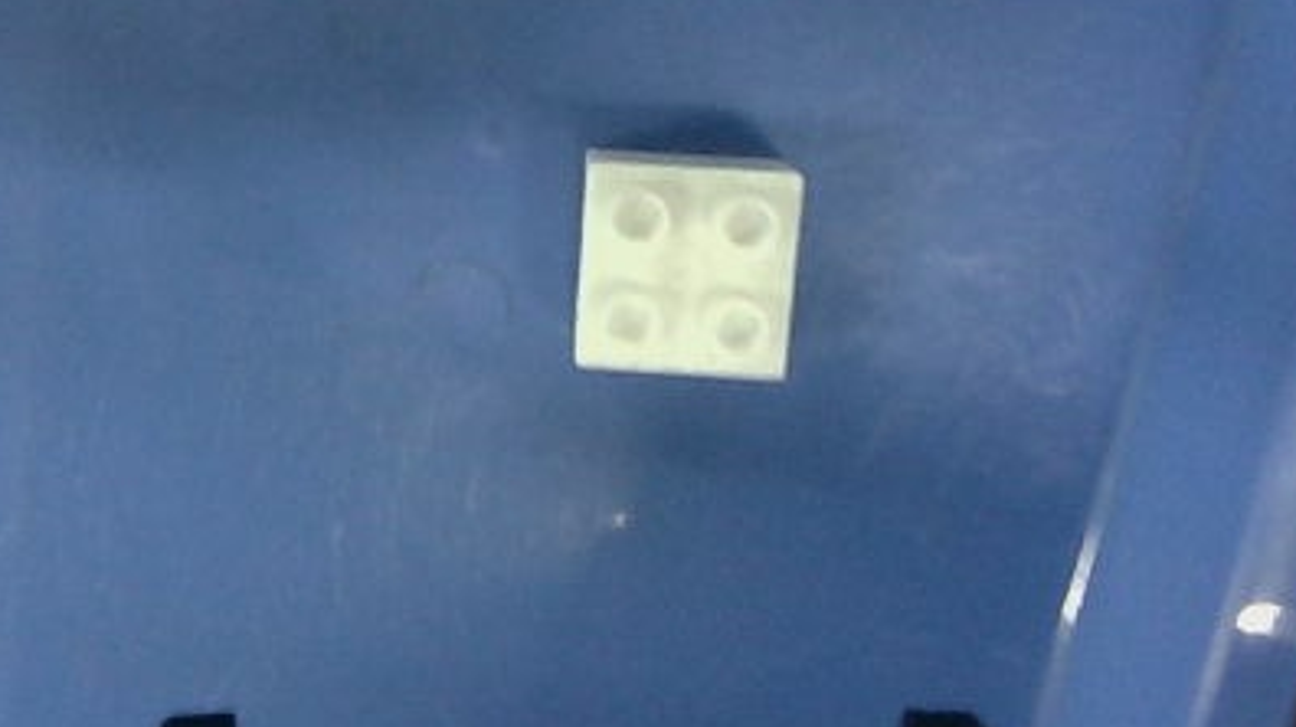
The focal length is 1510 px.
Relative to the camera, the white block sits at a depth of 23.5cm.
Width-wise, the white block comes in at 3.3cm.
